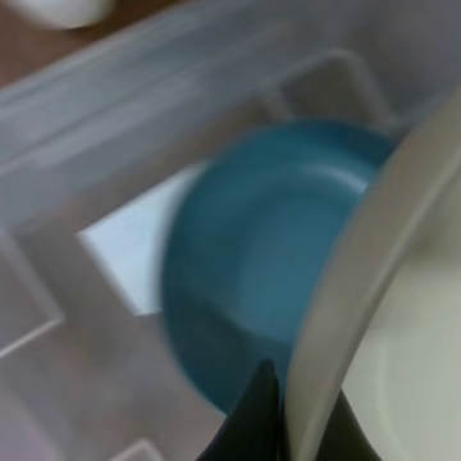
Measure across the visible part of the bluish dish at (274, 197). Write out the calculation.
True size ≈ 17.7 cm
Opposite edges: (192, 379), (312, 121)
Apparent size = √((312 − 192)² + (379 − 121)²) = 285 px
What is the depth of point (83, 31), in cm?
28.5
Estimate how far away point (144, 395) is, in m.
0.290
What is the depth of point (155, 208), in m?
0.293
